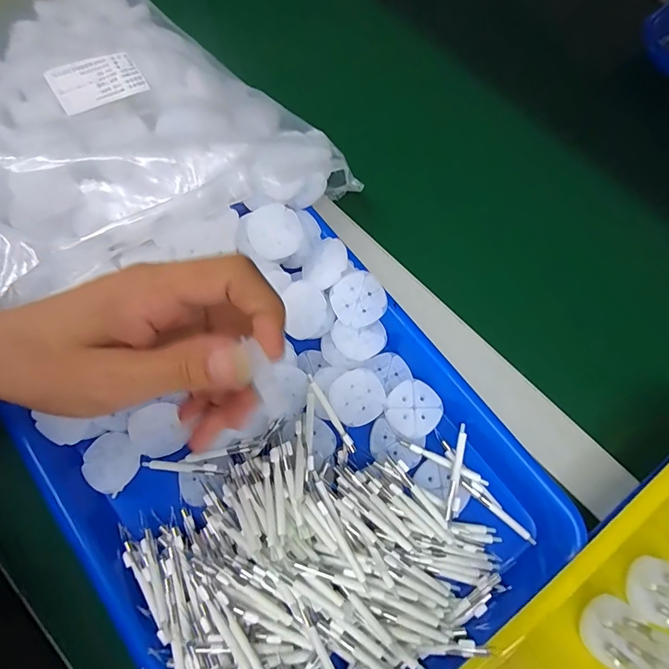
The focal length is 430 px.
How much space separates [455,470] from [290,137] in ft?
0.827

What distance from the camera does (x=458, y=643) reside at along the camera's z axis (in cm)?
23.6

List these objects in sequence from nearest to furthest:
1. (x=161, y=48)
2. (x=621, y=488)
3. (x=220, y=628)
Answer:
(x=220, y=628) < (x=621, y=488) < (x=161, y=48)

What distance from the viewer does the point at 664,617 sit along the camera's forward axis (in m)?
0.249

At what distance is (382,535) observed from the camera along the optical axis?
0.262 metres

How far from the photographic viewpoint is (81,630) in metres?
0.296

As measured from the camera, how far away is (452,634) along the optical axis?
0.246m

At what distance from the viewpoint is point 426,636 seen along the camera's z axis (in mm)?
242

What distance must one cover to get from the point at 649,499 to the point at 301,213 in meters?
0.289

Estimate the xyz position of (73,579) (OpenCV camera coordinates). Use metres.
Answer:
(-0.184, 0.173, 0.303)

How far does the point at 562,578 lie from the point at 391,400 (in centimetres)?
13.8

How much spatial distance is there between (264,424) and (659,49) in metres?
0.476

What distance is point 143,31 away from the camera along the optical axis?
36.6 centimetres

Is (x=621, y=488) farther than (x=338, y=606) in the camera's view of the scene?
Yes

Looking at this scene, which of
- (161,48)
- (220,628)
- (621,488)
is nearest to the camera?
(220,628)

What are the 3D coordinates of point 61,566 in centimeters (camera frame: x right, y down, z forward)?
(-19.2, 16.3, 30.2)

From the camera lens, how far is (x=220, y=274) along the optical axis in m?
0.171

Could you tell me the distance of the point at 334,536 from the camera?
0.246m

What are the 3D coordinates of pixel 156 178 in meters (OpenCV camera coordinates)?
(-0.111, -0.098, 0.269)

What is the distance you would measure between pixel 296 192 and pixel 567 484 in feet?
0.897

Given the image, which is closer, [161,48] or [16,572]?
[16,572]

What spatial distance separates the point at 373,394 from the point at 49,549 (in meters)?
0.253

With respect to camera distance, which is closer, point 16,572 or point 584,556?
point 584,556
